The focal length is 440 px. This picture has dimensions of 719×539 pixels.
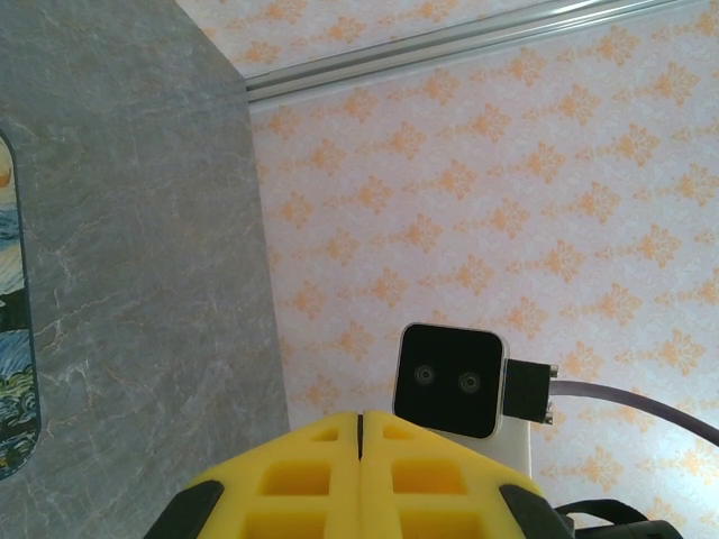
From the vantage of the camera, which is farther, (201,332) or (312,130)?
(312,130)

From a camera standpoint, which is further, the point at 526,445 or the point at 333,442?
the point at 526,445

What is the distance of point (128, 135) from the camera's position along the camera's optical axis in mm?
360

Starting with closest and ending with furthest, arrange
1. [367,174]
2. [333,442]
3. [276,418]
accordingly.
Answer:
[333,442] < [276,418] < [367,174]

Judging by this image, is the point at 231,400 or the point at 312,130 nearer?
the point at 231,400

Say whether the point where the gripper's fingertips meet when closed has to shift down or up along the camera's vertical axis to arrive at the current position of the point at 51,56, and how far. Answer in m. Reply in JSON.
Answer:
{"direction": "up", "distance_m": 0.178}

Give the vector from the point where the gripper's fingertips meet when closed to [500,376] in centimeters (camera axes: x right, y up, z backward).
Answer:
(5.5, -0.6, -7.6)

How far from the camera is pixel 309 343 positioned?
2.202 ft

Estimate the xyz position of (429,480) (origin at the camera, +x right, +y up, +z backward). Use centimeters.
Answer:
(1.2, -3.4, -7.2)

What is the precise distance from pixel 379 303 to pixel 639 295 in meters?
0.35

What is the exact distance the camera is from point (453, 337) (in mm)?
179

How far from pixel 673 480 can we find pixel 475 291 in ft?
1.15

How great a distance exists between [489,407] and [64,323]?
251mm

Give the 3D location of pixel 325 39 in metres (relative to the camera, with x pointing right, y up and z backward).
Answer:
(-0.040, 0.324, -0.617)

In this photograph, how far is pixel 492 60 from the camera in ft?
2.10

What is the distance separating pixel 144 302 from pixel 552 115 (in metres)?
0.58

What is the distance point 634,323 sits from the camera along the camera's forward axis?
0.59 meters

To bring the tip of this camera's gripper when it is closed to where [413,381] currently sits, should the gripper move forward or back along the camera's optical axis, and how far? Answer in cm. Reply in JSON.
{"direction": "forward", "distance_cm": 8.7}

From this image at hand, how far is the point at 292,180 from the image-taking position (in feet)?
2.27

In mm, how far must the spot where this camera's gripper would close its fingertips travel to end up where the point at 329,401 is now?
590

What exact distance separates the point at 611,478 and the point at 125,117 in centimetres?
70.7

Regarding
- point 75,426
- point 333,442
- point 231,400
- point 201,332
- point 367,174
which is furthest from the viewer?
point 367,174

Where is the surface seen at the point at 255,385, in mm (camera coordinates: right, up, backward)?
(-116, -136, -522)

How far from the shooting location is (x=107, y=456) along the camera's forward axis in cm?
28.5

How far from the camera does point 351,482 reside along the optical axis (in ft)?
0.21

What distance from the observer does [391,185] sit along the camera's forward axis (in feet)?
2.17

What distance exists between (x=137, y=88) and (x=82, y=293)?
199 millimetres
